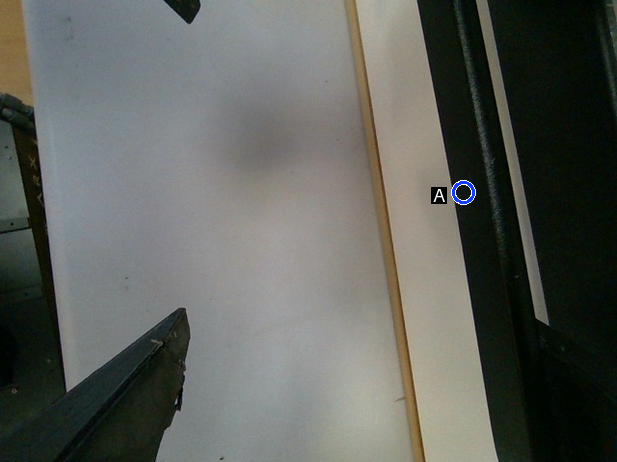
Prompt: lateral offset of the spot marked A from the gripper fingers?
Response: 0.03 m right.

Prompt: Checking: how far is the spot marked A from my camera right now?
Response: About 0.09 m.

